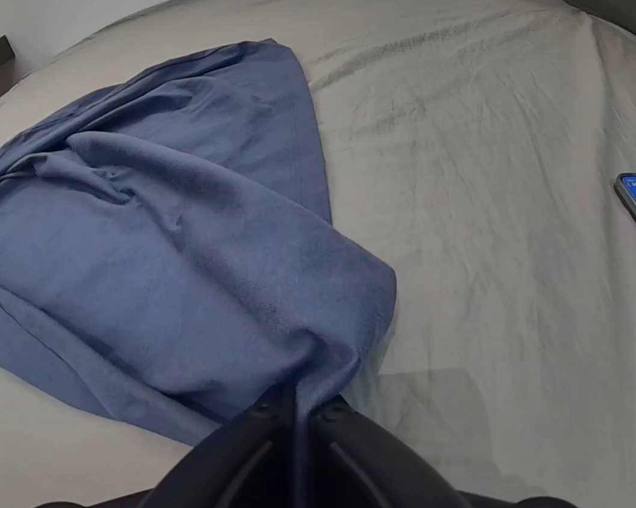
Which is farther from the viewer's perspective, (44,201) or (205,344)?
(44,201)

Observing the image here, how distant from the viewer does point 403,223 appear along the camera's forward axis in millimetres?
182

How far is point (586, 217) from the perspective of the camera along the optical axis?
167mm

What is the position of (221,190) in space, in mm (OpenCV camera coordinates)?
(-54, -36, 185)

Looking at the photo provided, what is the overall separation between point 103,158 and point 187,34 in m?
0.490

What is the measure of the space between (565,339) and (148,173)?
0.897 feet

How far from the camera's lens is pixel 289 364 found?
0.394 ft

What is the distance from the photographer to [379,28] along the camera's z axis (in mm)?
408

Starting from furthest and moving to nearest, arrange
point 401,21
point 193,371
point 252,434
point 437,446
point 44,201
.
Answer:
1. point 401,21
2. point 44,201
3. point 193,371
4. point 437,446
5. point 252,434

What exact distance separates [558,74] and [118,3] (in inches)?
58.98

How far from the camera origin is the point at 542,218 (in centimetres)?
17.2

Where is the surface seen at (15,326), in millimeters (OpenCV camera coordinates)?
(-197, 49, 163)

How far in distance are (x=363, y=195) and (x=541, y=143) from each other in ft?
0.487

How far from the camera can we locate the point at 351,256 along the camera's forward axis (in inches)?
5.69

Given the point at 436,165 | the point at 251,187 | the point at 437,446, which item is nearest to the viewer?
the point at 437,446

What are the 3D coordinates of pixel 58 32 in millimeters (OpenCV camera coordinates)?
(-1152, -1001, 1022)

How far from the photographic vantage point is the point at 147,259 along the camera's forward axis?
0.188 m

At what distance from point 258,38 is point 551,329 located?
51.4cm

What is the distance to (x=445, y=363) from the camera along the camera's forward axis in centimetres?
13.2

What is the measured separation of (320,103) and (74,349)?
0.258 m

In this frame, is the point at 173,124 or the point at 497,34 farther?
the point at 497,34

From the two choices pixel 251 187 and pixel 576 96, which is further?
pixel 576 96

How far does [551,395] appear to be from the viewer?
0.115 m
